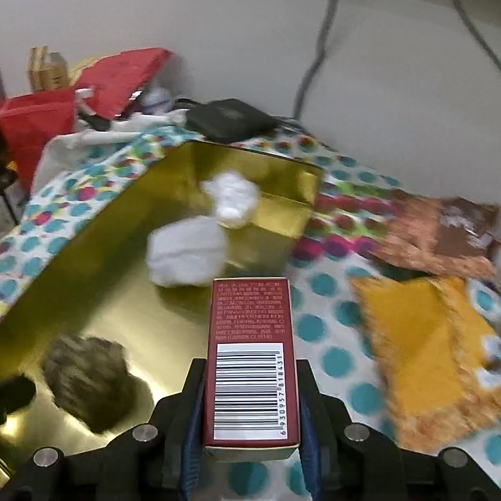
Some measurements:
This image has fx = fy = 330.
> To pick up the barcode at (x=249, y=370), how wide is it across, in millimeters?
22 mm
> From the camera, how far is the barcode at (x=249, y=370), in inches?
4.0 in
